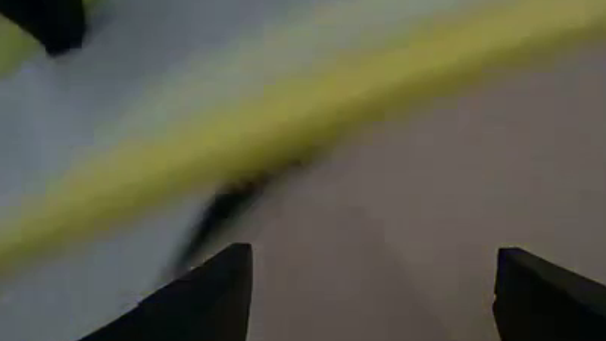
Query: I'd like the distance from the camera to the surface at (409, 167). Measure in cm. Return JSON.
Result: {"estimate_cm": 14.2}
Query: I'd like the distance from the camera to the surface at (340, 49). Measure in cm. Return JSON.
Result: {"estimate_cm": 16.7}
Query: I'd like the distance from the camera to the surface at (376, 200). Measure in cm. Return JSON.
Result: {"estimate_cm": 14.1}
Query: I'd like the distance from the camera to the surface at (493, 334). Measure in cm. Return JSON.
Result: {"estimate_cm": 11.8}
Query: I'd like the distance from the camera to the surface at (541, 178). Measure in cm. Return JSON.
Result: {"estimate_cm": 13.0}
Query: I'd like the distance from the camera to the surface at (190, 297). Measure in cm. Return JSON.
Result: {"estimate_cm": 7.8}
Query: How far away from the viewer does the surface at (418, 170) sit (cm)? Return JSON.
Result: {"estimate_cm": 14.1}
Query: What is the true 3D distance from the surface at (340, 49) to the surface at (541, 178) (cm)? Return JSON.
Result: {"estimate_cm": 7.7}
